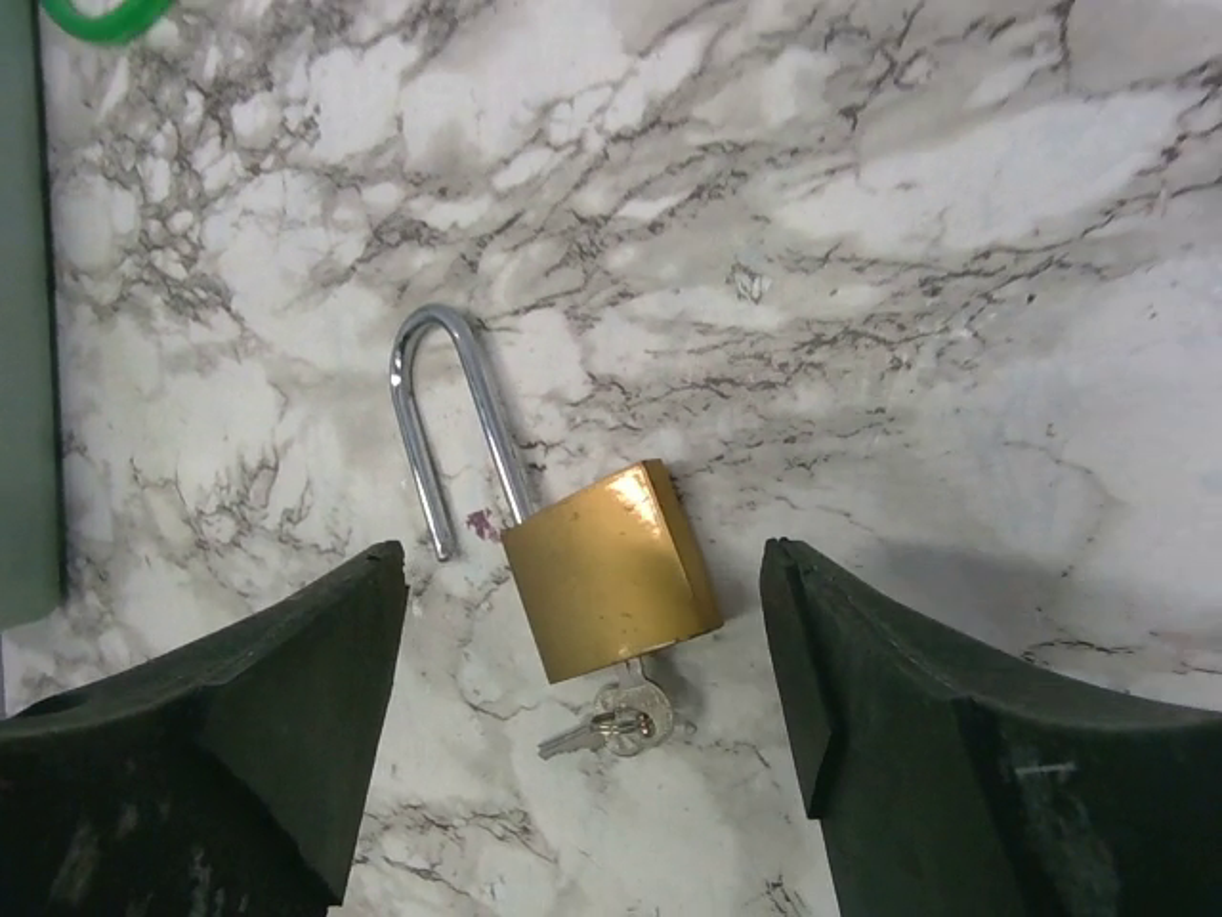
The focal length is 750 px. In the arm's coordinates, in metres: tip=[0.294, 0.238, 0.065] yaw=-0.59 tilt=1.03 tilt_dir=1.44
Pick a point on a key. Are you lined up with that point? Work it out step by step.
Key: at (608, 725)
Where the gripper would land if it went straight down: (701, 542)
Error right in the image ≈ -0.032 m
Error up in the image ≈ -0.051 m
Image right, in the arm's axes = (cos(yaw), sin(yaw)) = (cos(-0.59), sin(-0.59)) = (0.831, -0.556)
Image up, in the arm's axes = (-sin(yaw), cos(yaw)) = (0.556, 0.831)
Move = error right × image right + error up × image up = -0.032 × (0.831, -0.556) + (-0.051) × (0.556, 0.831) = (-0.055, -0.025) m
Target = tip + move = (0.294, 0.238) + (-0.055, -0.025) = (0.239, 0.213) m
Distance to move = √((-0.055)² + (-0.025)²) = 0.060 m
Lined up (within 0.02 m)? 0.060 ≥ 0.02, so no
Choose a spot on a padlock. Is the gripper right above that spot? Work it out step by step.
Padlock: at (608, 572)
Where the gripper would land if it went straight down: (701, 542)
Error right in the image ≈ -0.022 m
Error up in the image ≈ -0.008 m
Image right, in the arm's axes = (cos(yaw), sin(yaw)) = (cos(-0.59), sin(-0.59)) = (0.831, -0.556)
Image up, in the arm's axes = (-sin(yaw), cos(yaw)) = (0.556, 0.831)
Move = error right × image right + error up × image up = -0.022 × (0.831, -0.556) + (-0.008) × (0.556, 0.831) = (-0.023, 0.006) m
Target = tip + move = (0.294, 0.238) + (-0.023, 0.006) = (0.271, 0.244) m
Distance to move = √((-0.023)² + 0.006²) = 0.024 m
Lined up (within 0.02 m)? 0.024 ≥ 0.02, so no
